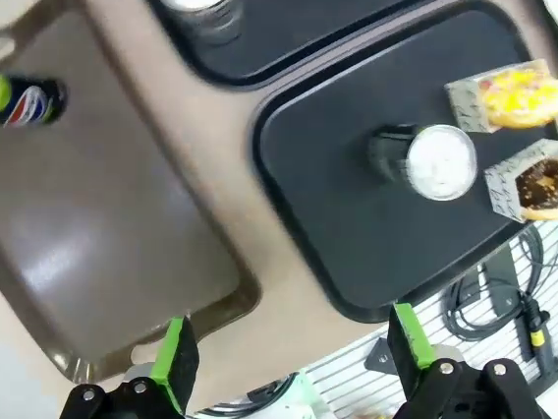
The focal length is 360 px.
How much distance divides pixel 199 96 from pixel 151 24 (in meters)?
0.090

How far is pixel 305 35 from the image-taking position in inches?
12.06

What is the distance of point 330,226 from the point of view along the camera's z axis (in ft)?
1.147

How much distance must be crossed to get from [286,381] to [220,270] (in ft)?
1.000

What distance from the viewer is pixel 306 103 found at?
0.322m

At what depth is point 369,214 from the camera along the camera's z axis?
13.77 inches

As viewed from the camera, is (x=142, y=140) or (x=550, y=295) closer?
(x=142, y=140)

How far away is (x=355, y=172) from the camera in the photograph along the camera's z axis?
339 millimetres

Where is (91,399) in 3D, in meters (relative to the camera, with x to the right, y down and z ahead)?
(-0.056, 0.057, 0.086)

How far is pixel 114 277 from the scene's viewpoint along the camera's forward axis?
1.141 ft

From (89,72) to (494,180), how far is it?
43.1 centimetres

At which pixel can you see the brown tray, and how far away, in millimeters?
(91,216), 331 millimeters

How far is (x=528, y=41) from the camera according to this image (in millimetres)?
314

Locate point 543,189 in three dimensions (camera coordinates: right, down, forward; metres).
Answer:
(0.264, -0.020, 0.286)

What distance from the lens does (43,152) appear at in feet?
1.026

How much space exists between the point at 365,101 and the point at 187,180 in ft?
0.612

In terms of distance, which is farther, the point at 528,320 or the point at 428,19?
the point at 528,320

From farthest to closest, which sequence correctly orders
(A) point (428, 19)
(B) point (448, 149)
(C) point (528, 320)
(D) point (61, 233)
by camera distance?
(C) point (528, 320)
(D) point (61, 233)
(A) point (428, 19)
(B) point (448, 149)
